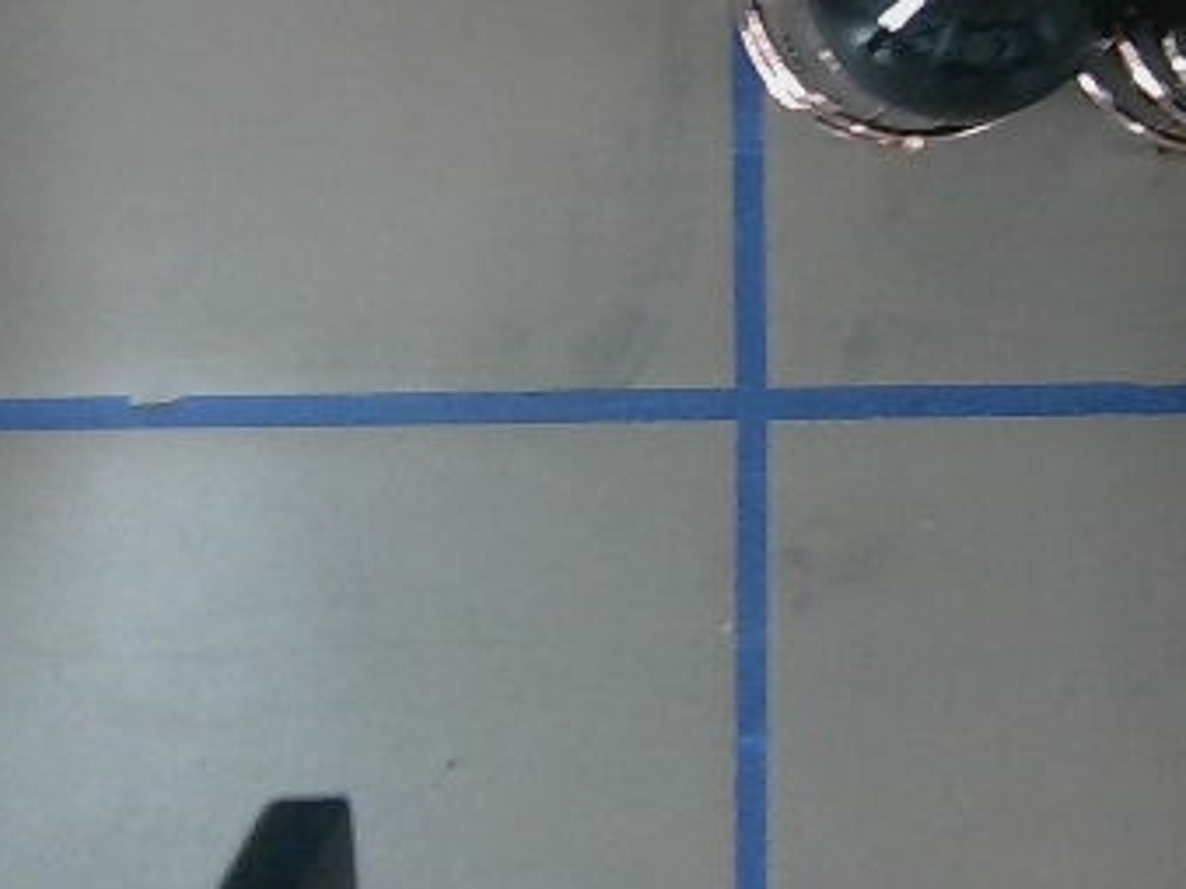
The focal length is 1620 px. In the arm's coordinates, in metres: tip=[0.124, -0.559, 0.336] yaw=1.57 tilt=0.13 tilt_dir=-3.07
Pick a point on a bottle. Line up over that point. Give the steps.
Bottle: pixel (970, 15)
Going straight down, the gripper lands at: (774, 449)
Error right in the picture ≈ 0.036 m
Error up in the picture ≈ 0.103 m
Picture right, in the arm's axes = (cos(yaw), sin(yaw)) = (cos(1.57), sin(1.57)) = (0.001, 1.000)
Picture up, in the arm's axes = (-sin(yaw), cos(yaw)) = (-1.000, 0.001)
Move = error right × picture right + error up × picture up = 0.036 × (0.001, 1.000) + 0.103 × (-1.000, 0.001) = (-0.103, 0.036) m
New position = tip + move = (0.124, -0.559) + (-0.103, 0.036) = (0.021, -0.523) m
Length of the move = √((-0.103)² + 0.036²) = 0.109 m
Lined up before moving (within 0.02 m)? 0.109 ≥ 0.02, so no
